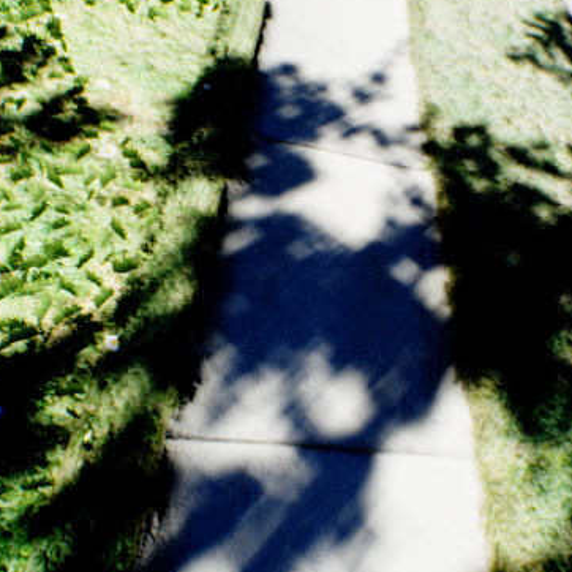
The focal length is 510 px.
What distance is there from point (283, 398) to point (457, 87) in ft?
9.51

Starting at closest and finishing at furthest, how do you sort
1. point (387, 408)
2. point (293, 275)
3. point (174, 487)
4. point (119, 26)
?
point (174, 487) < point (387, 408) < point (293, 275) < point (119, 26)

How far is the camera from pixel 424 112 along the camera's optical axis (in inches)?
134

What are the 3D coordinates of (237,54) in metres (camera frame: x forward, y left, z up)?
(3.43, 0.30, 1.54)

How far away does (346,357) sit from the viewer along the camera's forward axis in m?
2.17

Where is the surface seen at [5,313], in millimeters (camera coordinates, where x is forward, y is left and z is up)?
(2194, 1095, -110)

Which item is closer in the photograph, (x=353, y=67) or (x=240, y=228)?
(x=240, y=228)

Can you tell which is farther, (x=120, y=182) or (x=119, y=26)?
(x=119, y=26)

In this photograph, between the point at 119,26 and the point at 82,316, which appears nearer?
the point at 82,316

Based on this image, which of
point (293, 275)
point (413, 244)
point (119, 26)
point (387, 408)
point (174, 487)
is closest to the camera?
point (174, 487)

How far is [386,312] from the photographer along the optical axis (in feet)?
7.68

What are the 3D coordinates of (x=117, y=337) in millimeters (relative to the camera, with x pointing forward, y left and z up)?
(2120, 649, -203)

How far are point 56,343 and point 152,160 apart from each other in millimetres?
1163

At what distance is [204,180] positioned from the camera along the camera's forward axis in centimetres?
266

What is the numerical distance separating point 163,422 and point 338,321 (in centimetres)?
84

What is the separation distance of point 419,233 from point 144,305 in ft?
4.75

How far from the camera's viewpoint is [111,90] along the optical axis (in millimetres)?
3151

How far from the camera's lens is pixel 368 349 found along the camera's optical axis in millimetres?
2203

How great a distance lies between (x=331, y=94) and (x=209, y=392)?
2252mm

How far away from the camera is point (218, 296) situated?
2264mm

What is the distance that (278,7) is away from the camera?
3.96m

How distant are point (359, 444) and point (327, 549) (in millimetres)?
384

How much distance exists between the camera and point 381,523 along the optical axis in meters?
1.78
